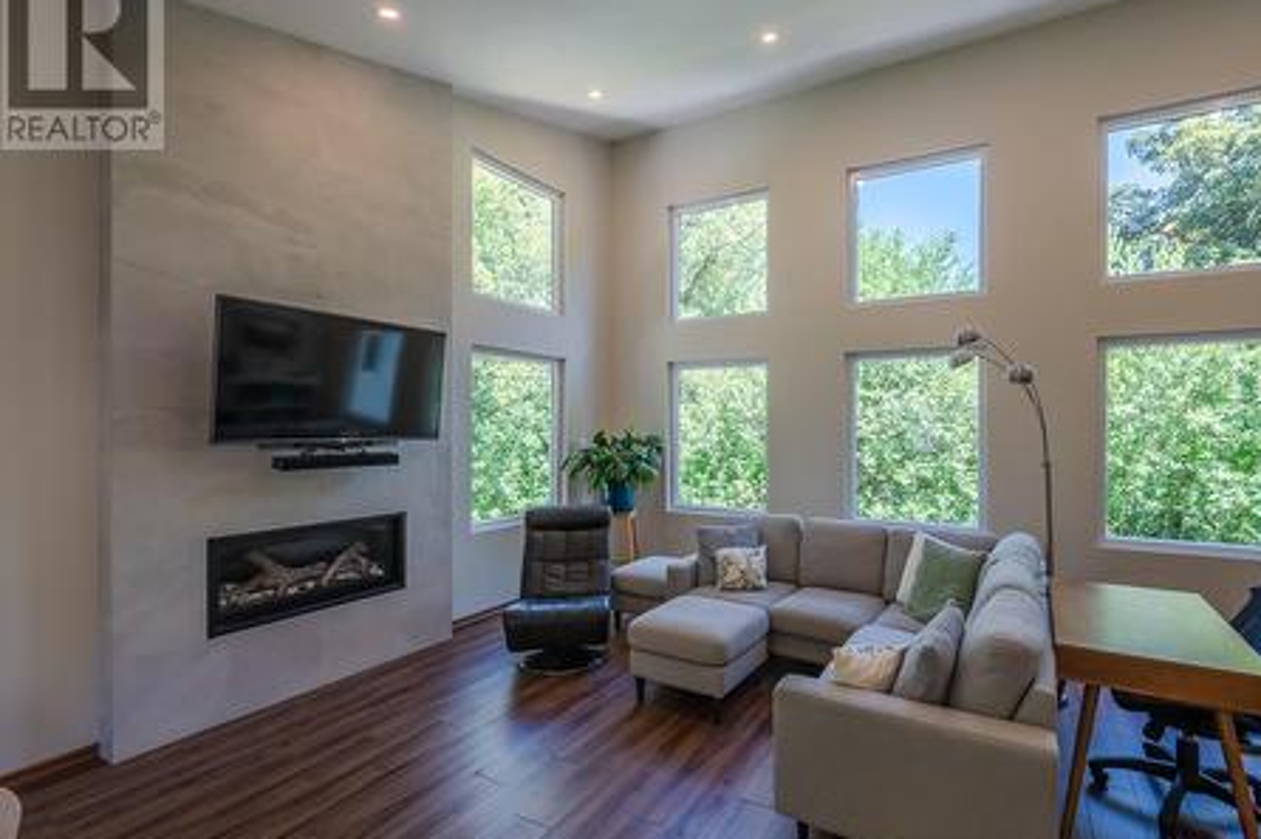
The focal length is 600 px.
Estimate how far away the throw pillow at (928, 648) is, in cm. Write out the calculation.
Opposite edges: (950, 604), (925, 703)
Actual size ≈ 37.4 cm
Size in pixels = √((950 − 925)² + (703 − 604)²) = 102 px
Depth = focal length × actual size / size in pixels = 600 × 37.4 / 102 = 220.0 cm
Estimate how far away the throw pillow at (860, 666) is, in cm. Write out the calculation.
Opposite edges: (825, 668), (899, 669)
Actual size ≈ 28.4 cm
Size in pixels = √((899 − 825)² + (669 − 668)²) = 74 px
Depth = focal length × actual size / size in pixels = 600 × 28.4 / 74 = 230.3 cm
